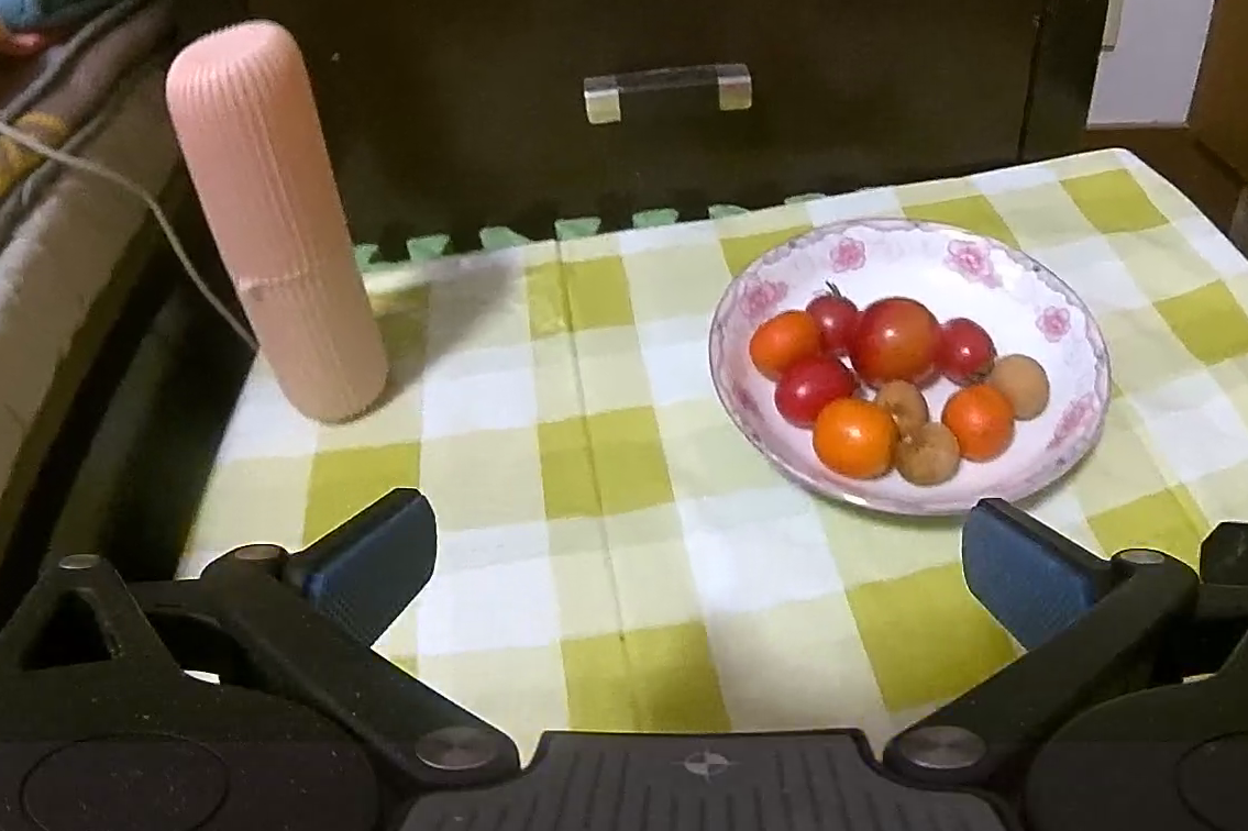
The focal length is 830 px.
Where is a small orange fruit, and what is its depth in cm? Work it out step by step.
Location: (783, 339)
Endpoints: (753, 362), (814, 323)
Size in the image = sqrt((814 - 753)^2 + (362 - 323)^2) = 72 px
Physical size ≈ 3.2 cm
Depth = focal length * physical size / size in the image = 830 * 3.2 / 72 = 36.9 cm
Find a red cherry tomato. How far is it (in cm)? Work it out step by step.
Location: (814, 384)
Endpoints: (780, 411), (843, 364)
Size in the image = sqrt((843 - 780)^2 + (411 - 364)^2) = 79 px
Physical size ≈ 3.4 cm
Depth = focal length * physical size / size in the image = 830 * 3.4 / 79 = 35.7 cm
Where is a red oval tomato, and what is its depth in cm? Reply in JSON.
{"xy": [838, 319], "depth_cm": 38.0}
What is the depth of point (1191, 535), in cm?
30.7
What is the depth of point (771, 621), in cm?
29.8
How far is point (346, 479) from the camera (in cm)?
34.8
